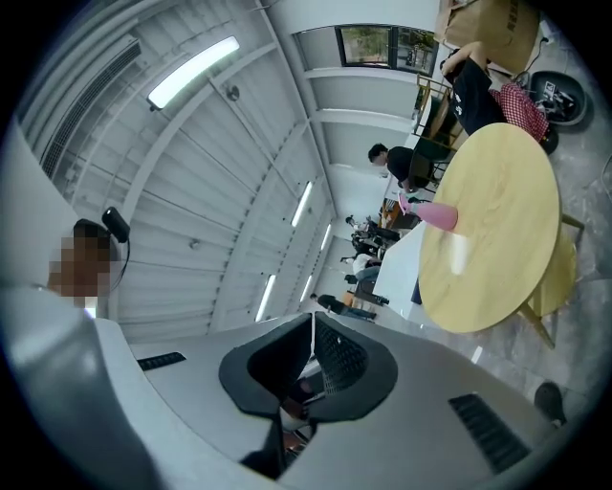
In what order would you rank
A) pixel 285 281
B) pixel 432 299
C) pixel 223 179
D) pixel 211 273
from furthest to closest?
pixel 285 281
pixel 211 273
pixel 223 179
pixel 432 299

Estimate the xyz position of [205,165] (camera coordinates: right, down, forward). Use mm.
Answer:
(-1230, -898, 1340)

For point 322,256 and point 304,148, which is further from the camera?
point 322,256

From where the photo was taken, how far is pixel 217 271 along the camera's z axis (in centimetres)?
199.0

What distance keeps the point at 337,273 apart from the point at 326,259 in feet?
1.644

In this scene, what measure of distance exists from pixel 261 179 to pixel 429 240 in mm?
2474

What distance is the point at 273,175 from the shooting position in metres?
2.297

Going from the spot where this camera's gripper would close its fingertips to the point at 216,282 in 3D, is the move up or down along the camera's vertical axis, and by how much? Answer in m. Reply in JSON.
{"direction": "down", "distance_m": 0.594}

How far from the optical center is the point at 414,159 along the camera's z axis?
4.239 ft

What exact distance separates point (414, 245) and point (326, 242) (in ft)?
10.962

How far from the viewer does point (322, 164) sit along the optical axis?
3.827 meters

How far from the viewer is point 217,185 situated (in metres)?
1.592

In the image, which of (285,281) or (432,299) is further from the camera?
(285,281)

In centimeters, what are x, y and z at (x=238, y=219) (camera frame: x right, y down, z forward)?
(-113.9, -35.8, 211.9)

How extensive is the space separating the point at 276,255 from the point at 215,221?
1.921 meters

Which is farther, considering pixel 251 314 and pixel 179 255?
pixel 251 314

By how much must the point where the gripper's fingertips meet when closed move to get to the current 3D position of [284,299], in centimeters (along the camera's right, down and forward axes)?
(-82.0, 171.5, 418.2)

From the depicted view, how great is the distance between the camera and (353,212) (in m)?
5.160

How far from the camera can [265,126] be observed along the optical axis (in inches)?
74.31

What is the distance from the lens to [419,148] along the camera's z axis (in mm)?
1438

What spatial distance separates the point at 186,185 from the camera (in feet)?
4.047

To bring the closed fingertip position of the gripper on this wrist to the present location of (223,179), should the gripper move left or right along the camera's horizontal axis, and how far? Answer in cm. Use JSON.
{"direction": "left", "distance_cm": 114.5}

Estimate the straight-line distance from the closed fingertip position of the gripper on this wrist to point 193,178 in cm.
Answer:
191.5

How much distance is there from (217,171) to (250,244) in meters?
1.362

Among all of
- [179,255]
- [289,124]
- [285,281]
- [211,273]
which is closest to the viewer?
[179,255]

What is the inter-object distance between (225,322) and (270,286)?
1.173 m

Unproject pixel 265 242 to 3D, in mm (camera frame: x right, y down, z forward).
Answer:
(-950, 5, 2925)
